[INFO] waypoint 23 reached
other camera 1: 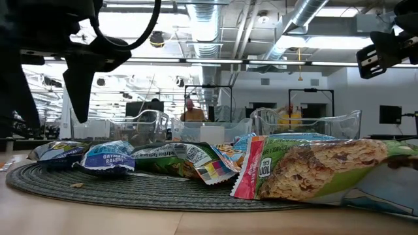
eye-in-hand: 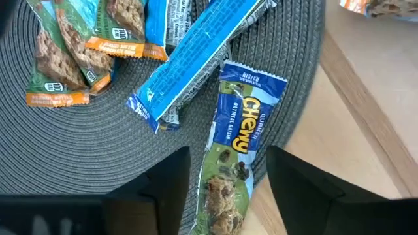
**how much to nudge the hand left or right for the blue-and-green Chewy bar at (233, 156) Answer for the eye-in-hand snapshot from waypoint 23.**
Right by 0.4 cm

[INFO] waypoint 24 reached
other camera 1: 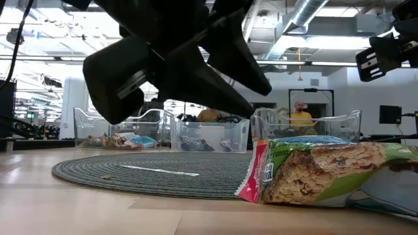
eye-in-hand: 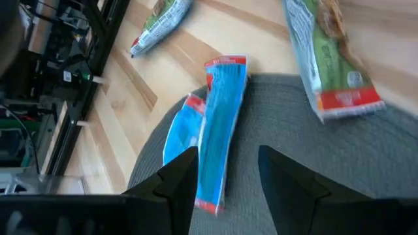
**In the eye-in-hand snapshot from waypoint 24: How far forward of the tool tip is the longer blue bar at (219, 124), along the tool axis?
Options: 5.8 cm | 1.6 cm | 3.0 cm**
5.8 cm

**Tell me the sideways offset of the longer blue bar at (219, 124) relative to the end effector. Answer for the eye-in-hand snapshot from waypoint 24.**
Left by 0.4 cm

